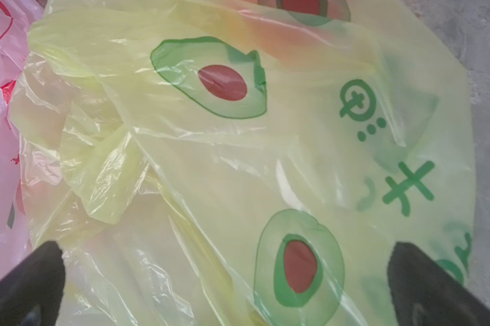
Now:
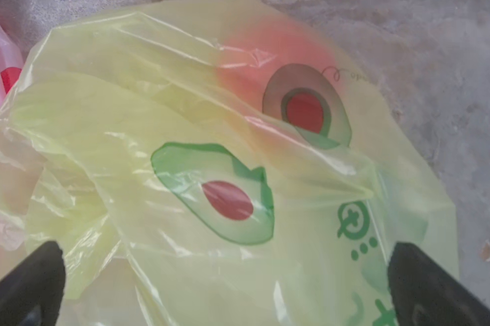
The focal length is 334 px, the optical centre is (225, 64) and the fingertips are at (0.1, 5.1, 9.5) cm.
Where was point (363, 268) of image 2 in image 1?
[372, 150]
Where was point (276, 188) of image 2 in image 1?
[269, 67]
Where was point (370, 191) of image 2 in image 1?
[371, 66]
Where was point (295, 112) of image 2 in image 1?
[291, 1]
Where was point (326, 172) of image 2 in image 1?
[320, 49]
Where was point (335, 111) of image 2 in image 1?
out of view
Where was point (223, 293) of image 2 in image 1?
[227, 173]
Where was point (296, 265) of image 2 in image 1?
[293, 138]
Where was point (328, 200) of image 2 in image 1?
[326, 78]
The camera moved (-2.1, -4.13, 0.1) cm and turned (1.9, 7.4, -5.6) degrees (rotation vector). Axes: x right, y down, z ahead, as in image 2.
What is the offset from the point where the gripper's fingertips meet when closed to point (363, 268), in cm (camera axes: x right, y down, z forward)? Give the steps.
In image 1: (372, 150)
Lens distortion: small, but non-square pixels can throw off triangulation
Depth by eye ≈ 14.0 cm
Right of the camera ≈ 5.8 cm
Down from the camera ≈ 8.0 cm
Offset = (right, down, depth) - fingertips = (5.8, 8.0, 14.0) - (0.1, 5.1, 9.5) = (5.7, 2.9, 4.5) cm
Would the fingertips close on that exact spot? no
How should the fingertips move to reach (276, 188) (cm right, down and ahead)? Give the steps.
In image 1: (269, 67)
Lens distortion: small
Corrected for the turn = (269, 67) rotated by (-1.9, -7.4, 5.6) degrees = (225, 80)
Shift in y = 80 - 188 = -108 px
Pixels from centre = 80 - 64 = 16 px
Depth = (focal length · move down - pixels from centre · move ahead) / shift = (334 · (-4.13) - 16 · 0.1) / (-108) = (-1379.42 - 1.6) / (-108) = -1381.02 / (-108) = 12.8 cm
Right of the camera ≈ 2.0 cm
Down from the camera ≈ 4.4 cm
Offset = (right, down, depth) - fingertips = (2.0, 4.4, 12.8) - (0.1, 5.1, 9.5) = (1.9, -0.7, 3.3) cm
Would the fingertips close on that exact spot? no
